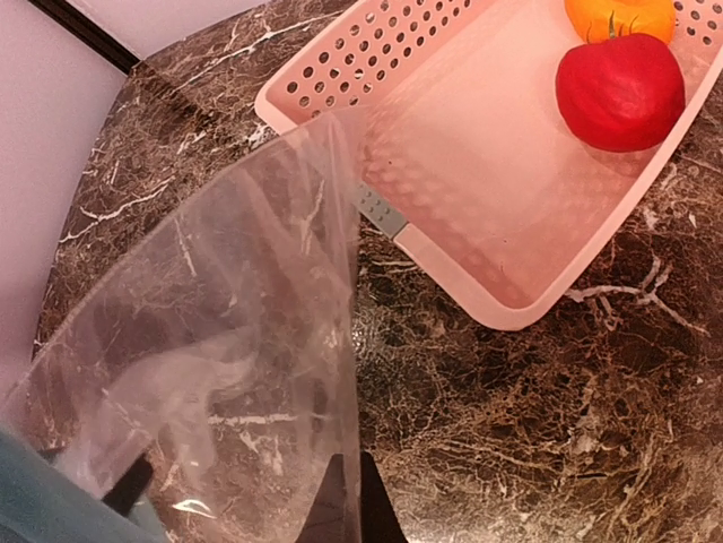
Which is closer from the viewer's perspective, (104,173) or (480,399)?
(480,399)

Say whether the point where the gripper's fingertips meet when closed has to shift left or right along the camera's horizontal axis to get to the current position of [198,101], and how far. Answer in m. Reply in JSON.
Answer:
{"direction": "left", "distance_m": 0.184}

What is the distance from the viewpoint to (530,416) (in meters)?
0.187

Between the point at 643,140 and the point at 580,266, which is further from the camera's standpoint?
the point at 643,140

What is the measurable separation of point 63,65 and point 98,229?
14.35 inches

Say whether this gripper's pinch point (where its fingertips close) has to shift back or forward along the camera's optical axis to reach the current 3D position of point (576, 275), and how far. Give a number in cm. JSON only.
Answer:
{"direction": "forward", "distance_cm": 3.1}

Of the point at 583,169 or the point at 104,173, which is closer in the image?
the point at 583,169

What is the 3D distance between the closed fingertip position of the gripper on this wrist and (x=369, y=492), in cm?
2.2

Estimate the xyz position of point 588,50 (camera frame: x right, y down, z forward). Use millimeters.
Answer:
(129, -120, 159)

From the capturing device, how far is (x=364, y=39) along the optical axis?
236 mm

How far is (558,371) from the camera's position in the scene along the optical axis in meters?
0.187

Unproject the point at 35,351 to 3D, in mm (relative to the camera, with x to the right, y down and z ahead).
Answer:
(-478, 119, 444)

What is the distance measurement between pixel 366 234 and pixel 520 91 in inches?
6.05

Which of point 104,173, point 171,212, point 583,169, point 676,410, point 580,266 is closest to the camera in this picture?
point 580,266

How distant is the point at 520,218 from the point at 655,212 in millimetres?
90

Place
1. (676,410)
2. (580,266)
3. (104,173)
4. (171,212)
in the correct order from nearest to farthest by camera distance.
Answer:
1. (580,266)
2. (676,410)
3. (171,212)
4. (104,173)

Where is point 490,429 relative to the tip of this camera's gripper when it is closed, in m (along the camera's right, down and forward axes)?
(0.077, 0.035, 0.100)

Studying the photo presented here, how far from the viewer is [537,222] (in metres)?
0.212

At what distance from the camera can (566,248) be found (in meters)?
0.201

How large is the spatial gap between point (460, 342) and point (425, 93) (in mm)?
185

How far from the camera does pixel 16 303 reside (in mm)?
449

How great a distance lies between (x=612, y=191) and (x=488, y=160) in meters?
0.084

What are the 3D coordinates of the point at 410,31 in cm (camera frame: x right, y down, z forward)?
(4.5, -18.2, 25.2)

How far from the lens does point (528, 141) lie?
227 mm

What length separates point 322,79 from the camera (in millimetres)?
242

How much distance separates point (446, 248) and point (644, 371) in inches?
5.52

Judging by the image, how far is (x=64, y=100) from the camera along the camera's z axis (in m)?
0.504
